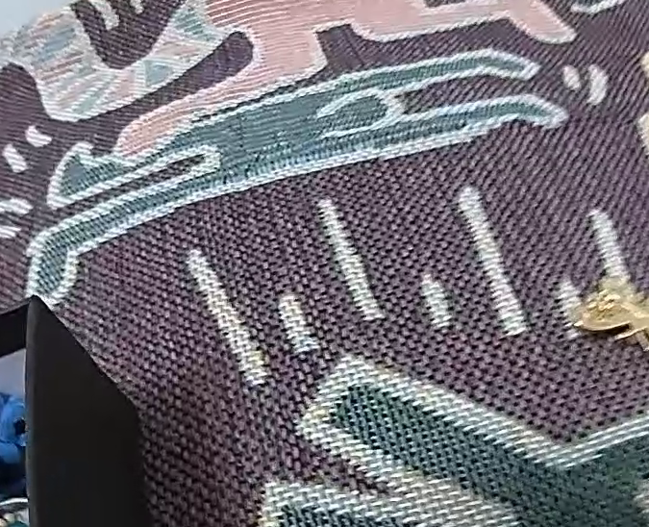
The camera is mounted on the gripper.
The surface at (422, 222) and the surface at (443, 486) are 9.1 cm apart.
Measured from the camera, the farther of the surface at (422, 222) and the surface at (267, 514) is the surface at (422, 222).
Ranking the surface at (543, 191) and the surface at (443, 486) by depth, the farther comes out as the surface at (543, 191).
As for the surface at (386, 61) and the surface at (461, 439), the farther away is the surface at (386, 61).
